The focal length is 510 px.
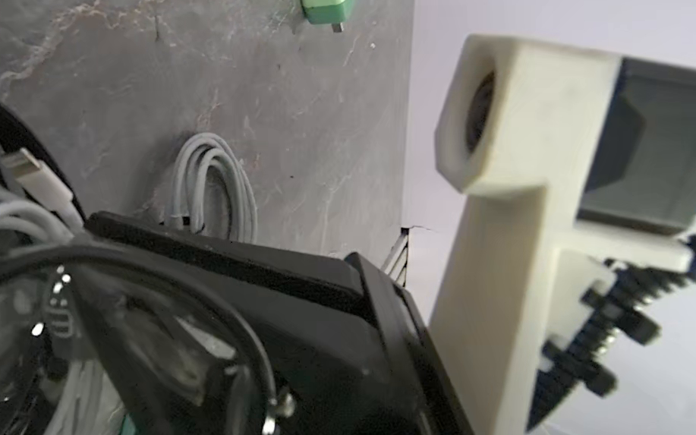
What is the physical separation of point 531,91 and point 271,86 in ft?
0.673

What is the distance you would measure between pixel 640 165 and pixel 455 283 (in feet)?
0.150

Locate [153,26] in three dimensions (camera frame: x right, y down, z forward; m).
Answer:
(-0.072, -0.067, 0.177)

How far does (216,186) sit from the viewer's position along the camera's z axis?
0.233 metres

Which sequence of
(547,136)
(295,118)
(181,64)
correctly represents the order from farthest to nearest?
(295,118)
(181,64)
(547,136)

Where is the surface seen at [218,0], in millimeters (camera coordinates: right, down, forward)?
(-58, -90, 218)

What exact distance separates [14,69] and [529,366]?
139 millimetres

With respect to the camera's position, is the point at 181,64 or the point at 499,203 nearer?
the point at 499,203

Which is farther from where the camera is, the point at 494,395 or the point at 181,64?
the point at 181,64

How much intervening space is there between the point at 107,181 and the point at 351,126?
29.2 cm

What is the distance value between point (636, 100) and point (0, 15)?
0.140m

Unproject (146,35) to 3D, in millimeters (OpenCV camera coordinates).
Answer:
(-73, -62, 174)

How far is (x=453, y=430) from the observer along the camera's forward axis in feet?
0.363

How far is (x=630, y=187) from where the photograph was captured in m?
0.102

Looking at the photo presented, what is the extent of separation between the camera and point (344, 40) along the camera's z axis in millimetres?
394

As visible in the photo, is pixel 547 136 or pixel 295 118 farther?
pixel 295 118

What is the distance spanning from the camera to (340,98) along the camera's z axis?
400mm

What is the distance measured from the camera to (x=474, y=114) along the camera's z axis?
106 mm

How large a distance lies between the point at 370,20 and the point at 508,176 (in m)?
0.390

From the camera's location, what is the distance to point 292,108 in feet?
1.023

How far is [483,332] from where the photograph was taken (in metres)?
0.118

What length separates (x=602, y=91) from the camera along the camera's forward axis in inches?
3.80

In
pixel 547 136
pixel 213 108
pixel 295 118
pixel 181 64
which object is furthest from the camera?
pixel 295 118
